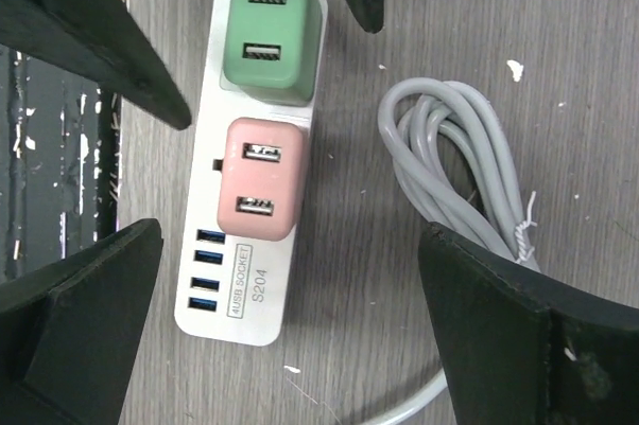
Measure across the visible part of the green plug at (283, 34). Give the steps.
Actual span ≈ 3.2 cm
Endpoints: (228, 28), (319, 38)
Span in pixels = √((319 − 228)² + (38 − 28)²) = 92 px
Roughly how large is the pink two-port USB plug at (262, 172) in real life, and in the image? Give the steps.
Actual span ≈ 3.9 cm
Endpoints: (255, 238), (269, 121)
Span in pixels = √((269 − 255)² + (238 − 121)²) = 118 px
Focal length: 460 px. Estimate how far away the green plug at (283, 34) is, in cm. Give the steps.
Distance from the camera = focal length × actual span ÷ span in pixels = 460 × 3.2 ÷ 92 = 16.0 cm
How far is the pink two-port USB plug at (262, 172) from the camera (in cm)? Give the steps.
Distance from the camera = focal length × actual span ÷ span in pixels = 460 × 3.9 ÷ 118 = 15.2 cm
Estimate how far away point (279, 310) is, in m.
0.201
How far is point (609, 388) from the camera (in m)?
0.058
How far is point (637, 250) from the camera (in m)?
0.219
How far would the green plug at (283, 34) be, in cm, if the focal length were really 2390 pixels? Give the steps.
Distance from the camera = focal length × actual span ÷ span in pixels = 2390 × 3.2 ÷ 92 = 83.1 cm
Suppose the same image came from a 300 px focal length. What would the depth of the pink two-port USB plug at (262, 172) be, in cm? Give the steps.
Distance from the camera = focal length × actual span ÷ span in pixels = 300 × 3.9 ÷ 118 = 9.9 cm
